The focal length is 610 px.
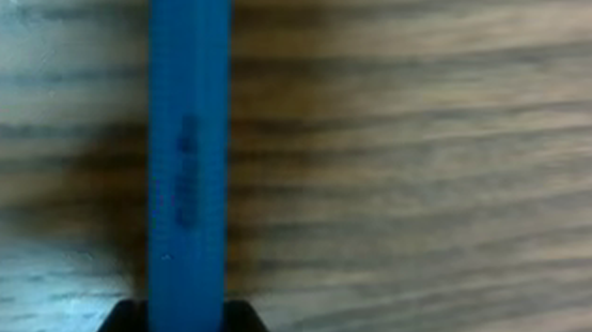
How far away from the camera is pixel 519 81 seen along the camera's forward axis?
0.338 feet

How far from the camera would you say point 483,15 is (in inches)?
3.84

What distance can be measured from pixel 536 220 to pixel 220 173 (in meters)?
0.061

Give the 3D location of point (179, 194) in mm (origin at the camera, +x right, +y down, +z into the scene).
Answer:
(-15, 4, 76)

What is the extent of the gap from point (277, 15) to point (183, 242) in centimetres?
3.6

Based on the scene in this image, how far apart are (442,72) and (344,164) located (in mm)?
21

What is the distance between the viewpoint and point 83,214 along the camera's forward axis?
9.5 cm

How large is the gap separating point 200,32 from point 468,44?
46 millimetres

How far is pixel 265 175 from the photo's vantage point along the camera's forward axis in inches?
3.91

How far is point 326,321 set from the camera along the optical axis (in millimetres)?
112

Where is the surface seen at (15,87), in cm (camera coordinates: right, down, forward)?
(-4.2, -1.2, 8.5)

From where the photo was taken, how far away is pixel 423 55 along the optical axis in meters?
0.098

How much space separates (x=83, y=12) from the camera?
8.4 cm

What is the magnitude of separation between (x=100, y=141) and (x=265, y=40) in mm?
30

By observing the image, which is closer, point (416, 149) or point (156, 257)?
point (156, 257)

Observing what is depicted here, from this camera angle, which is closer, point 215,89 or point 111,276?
point 215,89

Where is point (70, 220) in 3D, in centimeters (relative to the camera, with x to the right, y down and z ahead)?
(-3.6, 0.9, 9.5)

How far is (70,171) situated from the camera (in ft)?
0.302

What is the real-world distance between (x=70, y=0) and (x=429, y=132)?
0.060 metres

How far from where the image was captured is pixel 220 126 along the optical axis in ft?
0.254

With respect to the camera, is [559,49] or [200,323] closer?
[200,323]
